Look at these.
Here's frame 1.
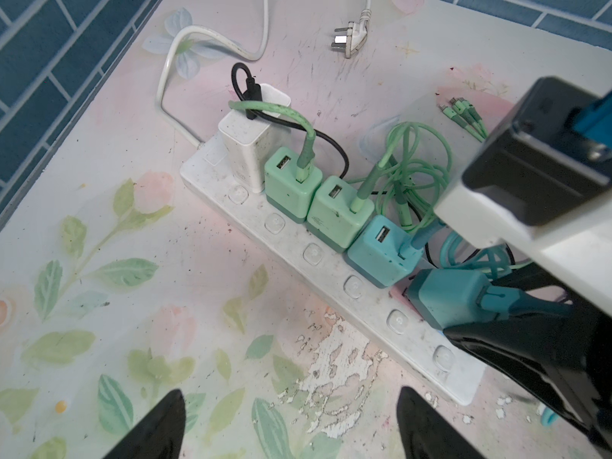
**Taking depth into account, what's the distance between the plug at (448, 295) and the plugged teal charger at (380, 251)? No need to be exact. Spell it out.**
Five centimetres

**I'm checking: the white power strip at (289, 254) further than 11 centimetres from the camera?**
Yes

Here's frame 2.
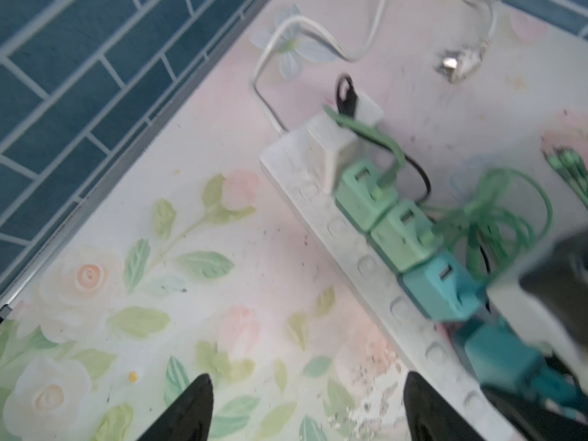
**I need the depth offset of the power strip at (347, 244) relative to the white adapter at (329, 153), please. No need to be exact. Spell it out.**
Three centimetres

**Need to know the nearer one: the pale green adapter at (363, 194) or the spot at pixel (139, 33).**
The pale green adapter at (363, 194)

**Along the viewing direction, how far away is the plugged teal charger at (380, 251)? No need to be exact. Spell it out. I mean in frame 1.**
Eighteen centimetres

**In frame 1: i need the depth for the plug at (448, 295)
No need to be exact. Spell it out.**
Seventeen centimetres

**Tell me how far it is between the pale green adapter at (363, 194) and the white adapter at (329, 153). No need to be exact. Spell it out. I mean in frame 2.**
Four centimetres

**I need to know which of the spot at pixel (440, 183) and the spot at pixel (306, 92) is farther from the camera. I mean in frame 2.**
The spot at pixel (306, 92)

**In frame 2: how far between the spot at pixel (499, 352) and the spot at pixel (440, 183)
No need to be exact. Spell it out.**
Seventeen centimetres

